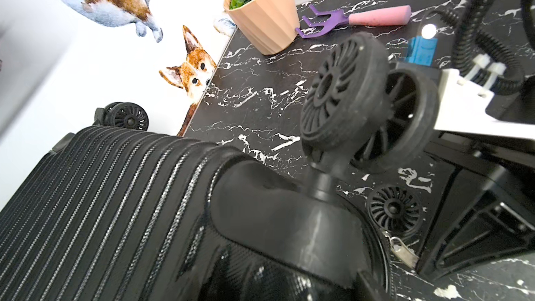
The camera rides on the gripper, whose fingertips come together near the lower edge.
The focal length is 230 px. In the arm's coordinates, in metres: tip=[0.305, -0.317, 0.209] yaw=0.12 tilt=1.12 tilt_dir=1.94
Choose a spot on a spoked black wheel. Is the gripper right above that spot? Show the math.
Spoked black wheel: pixel (393, 204)
Going straight down, the gripper lands at: (279, 284)
Error right in the picture: about 0.051 m
Error up in the picture: about 0.092 m
Picture right, in the arm's axes = (cos(yaw), sin(yaw)) = (cos(0.12), sin(0.12)) = (0.993, 0.120)
Picture up, in the arm's axes = (-sin(yaw), cos(yaw)) = (-0.120, 0.993)
Move = error right * picture right + error up * picture up = 0.051 * (0.993, 0.120) + 0.092 * (-0.120, 0.993) = (0.040, 0.097) m
Target = tip + move = (0.305, -0.317) + (0.040, 0.097) = (0.345, -0.220) m
Length of the move = sqrt(0.040^2 + 0.097^2) = 0.105 m
Lined up (within 0.02 m)? 0.105 >= 0.02, so no
